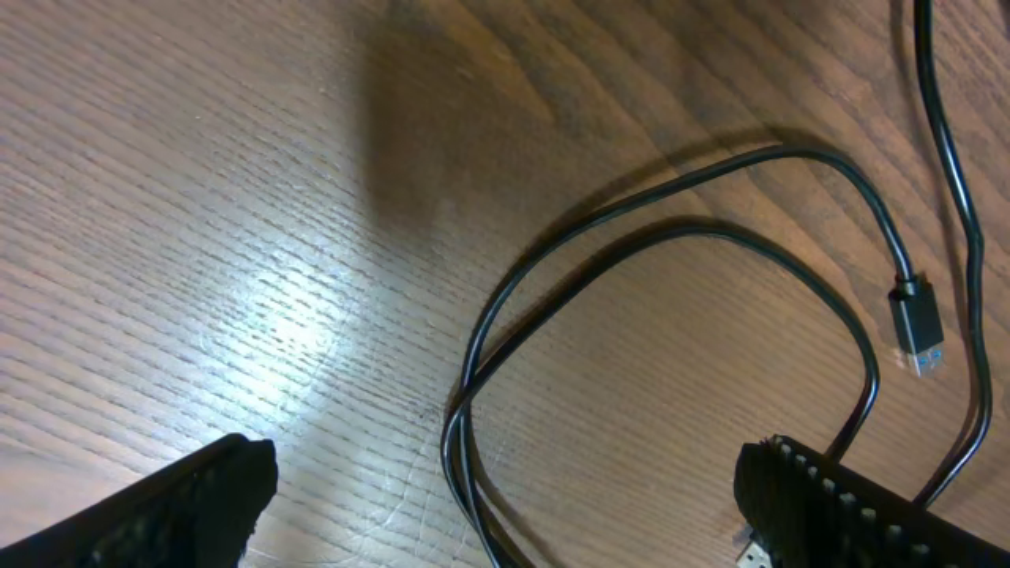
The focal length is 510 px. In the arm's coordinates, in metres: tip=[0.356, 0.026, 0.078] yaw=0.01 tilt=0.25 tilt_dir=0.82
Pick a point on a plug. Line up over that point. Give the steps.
Plug: at (912, 297)
Spot straight below the gripper: (462, 312)
Offset right in the picture ~ 0.177 m
Offset up in the picture ~ 0.000 m
Picture right, in the arm's axes = (cos(yaw), sin(yaw)) = (cos(0.01), sin(0.01)) = (1.000, 0.010)
Picture up, in the arm's axes = (-sin(yaw), cos(yaw)) = (-0.010, 1.000)
Move = offset right * picture right + offset up * picture up = 0.177 * (1.000, 0.010) + 0.000 * (-0.010, 1.000) = (0.177, 0.002) m
New position = tip + move = (0.356, 0.026) + (0.177, 0.002) = (0.533, 0.028) m
Length of the move = sqrt(0.177**2 + 0.002**2) = 0.177 m
Lined up to begin with (within 0.02 m)? 0.177 >= 0.02, so no
